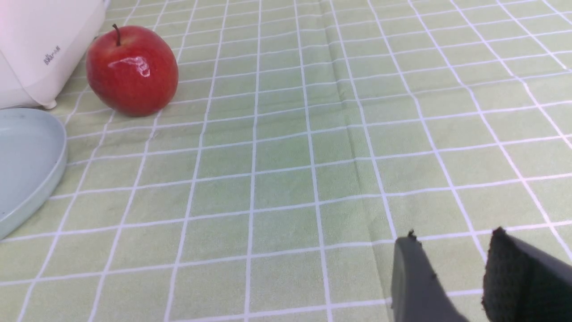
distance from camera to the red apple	35.4 centimeters.
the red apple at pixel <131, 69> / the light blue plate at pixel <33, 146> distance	12.3 centimeters.
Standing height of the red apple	7.4 centimeters.
